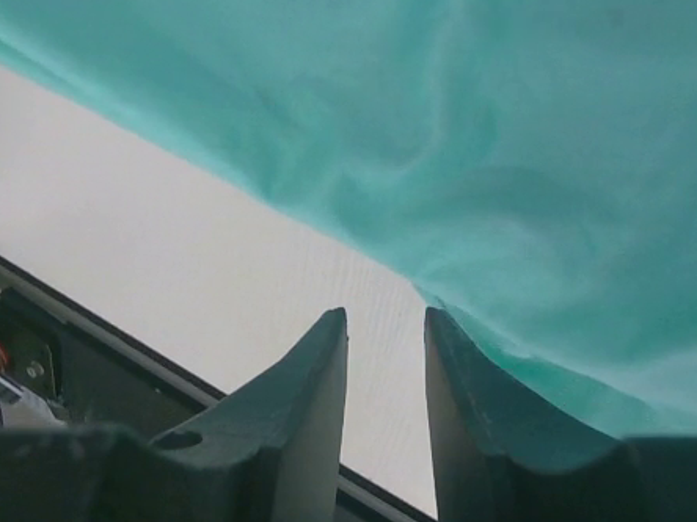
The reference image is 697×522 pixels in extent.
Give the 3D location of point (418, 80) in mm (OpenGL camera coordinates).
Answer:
(27, 70, -236)

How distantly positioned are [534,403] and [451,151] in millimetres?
166

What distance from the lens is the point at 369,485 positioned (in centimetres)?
38.5

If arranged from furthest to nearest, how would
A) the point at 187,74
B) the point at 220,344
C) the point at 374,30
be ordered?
the point at 220,344, the point at 187,74, the point at 374,30

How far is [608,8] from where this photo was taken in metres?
0.197

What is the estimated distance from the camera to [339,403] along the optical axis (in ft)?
0.416

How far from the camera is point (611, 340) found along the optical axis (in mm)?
246

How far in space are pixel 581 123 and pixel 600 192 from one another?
2.7 cm

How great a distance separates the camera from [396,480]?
370mm

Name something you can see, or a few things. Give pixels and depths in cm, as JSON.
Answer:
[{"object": "teal cloth", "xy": [514, 71], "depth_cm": 21.8}]

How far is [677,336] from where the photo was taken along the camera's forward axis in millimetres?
231

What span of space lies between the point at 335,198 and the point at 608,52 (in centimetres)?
12.3

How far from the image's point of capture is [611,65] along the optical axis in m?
0.204

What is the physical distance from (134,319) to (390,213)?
0.813 ft

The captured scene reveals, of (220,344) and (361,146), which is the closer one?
(361,146)

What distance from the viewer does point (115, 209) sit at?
38.8 cm

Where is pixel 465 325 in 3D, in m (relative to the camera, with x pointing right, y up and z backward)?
(0.055, -0.030, -0.283)

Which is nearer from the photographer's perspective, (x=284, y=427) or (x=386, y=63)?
(x=284, y=427)
